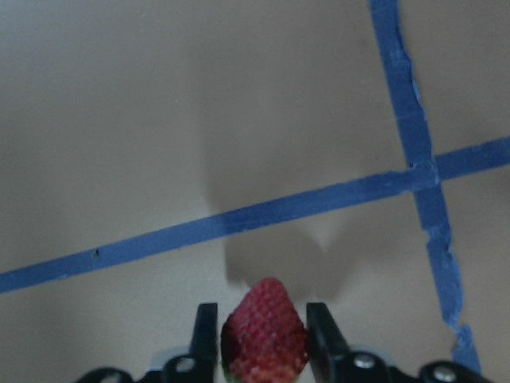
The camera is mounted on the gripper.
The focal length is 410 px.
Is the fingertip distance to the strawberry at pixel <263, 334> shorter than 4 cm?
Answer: yep
